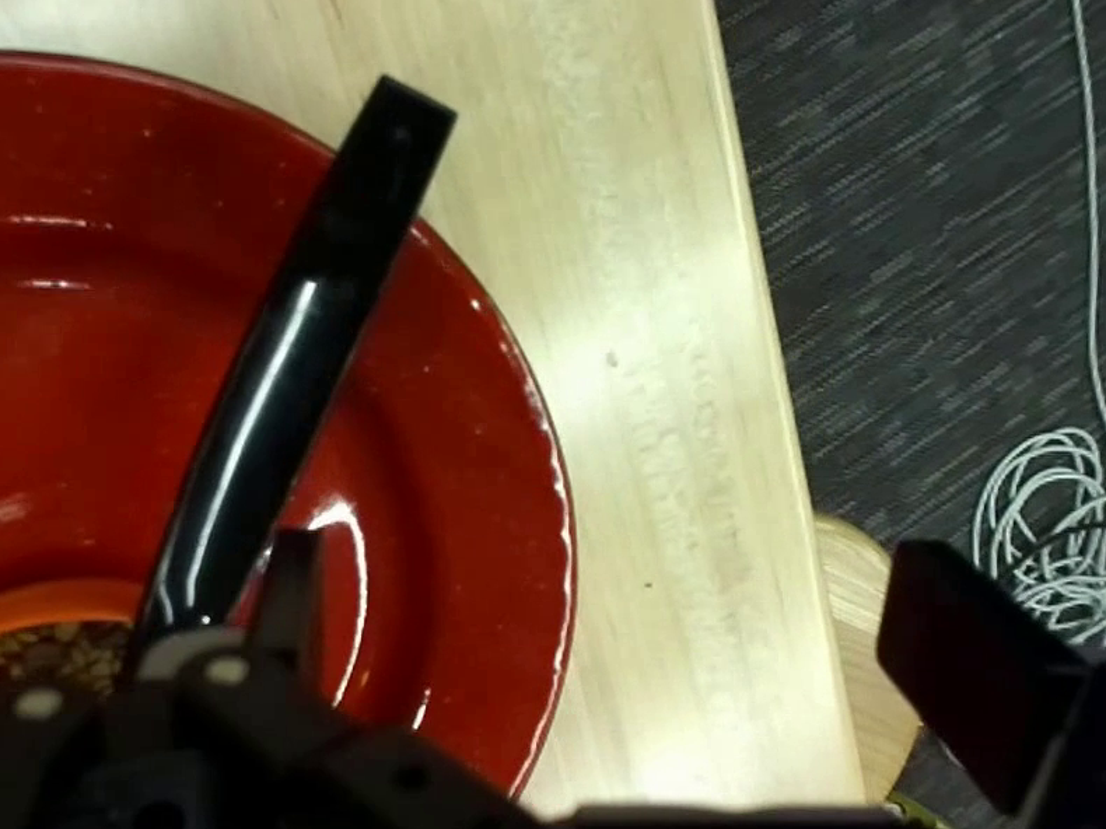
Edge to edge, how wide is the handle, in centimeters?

1.9

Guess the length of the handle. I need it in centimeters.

11.0

